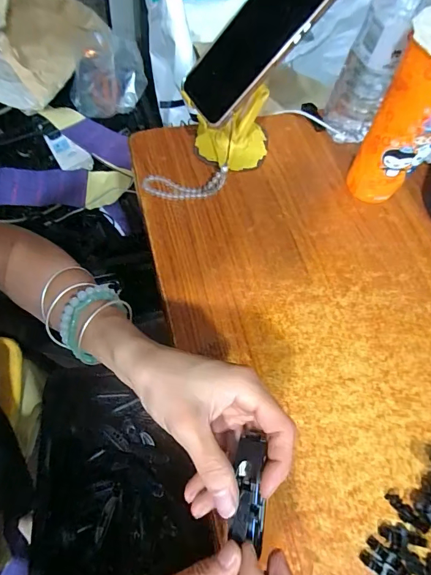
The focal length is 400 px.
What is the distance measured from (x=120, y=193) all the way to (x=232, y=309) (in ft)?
1.737

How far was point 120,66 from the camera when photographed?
0.957 meters

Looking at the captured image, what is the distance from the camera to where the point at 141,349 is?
0.264 meters

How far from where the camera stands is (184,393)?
23.7 centimetres

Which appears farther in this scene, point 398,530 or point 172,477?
point 172,477

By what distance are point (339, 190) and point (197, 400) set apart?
35.1 centimetres

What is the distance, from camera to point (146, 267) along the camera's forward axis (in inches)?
30.42

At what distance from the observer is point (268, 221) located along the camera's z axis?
0.453 m

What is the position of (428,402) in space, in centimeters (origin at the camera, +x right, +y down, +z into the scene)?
(19.3, 10.5, 38.1)

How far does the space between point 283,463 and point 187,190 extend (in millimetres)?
320

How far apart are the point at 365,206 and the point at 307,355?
0.207 m

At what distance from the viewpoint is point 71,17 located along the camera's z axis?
39.64 inches

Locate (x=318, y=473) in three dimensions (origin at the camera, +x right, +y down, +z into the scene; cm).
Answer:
(8.5, 15.5, 34.0)

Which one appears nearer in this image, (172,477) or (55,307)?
(55,307)

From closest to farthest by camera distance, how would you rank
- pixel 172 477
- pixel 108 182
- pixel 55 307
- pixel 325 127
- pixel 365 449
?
pixel 55 307 → pixel 365 449 → pixel 325 127 → pixel 172 477 → pixel 108 182

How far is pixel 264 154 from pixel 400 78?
0.551ft

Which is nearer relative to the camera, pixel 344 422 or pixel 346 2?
pixel 344 422

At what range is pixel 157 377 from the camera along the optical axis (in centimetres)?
24.6

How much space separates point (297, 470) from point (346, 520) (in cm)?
5.0

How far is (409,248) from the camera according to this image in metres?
0.460

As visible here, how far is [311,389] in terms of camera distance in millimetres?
373

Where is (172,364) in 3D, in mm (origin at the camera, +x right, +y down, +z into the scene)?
(-28, 49, 250)

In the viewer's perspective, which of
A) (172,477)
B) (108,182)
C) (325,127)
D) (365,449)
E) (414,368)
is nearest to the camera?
(365,449)
